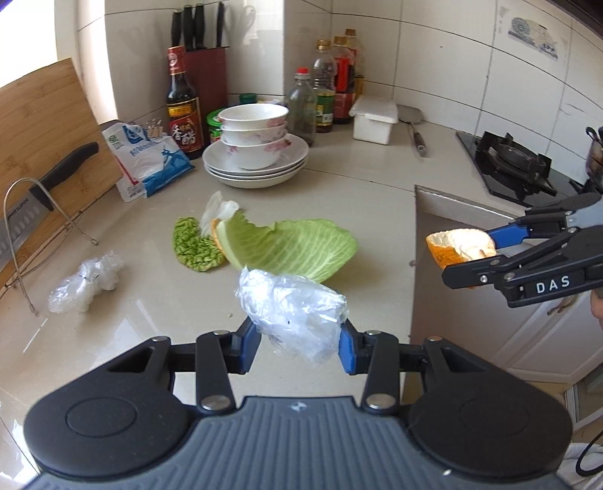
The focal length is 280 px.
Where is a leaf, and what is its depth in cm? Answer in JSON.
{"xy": [312, 249], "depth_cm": 31.9}
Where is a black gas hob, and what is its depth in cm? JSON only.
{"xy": [520, 176], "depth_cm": 54.5}
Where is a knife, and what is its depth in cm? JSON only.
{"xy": [63, 169], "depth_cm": 27.5}
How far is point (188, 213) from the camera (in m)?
0.397
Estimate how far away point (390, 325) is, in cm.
26.7
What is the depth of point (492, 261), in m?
0.144
